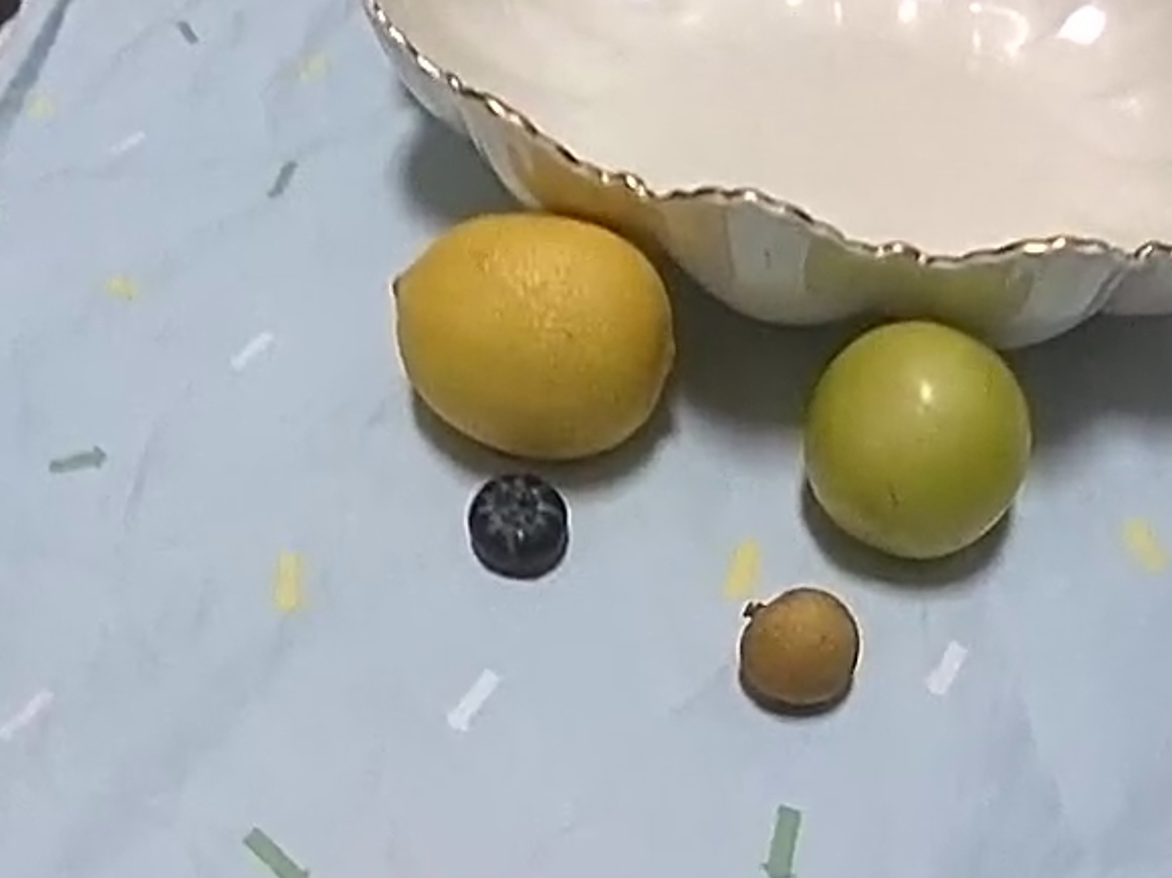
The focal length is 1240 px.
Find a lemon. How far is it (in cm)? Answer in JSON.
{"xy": [533, 334], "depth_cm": 24.6}
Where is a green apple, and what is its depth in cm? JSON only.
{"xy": [916, 436], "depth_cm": 22.4}
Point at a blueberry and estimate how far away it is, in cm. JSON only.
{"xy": [517, 525], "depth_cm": 25.8}
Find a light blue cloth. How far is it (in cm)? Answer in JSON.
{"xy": [216, 737], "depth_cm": 24.8}
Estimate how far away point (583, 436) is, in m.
0.260
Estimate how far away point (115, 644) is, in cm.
26.5
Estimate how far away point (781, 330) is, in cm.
29.4
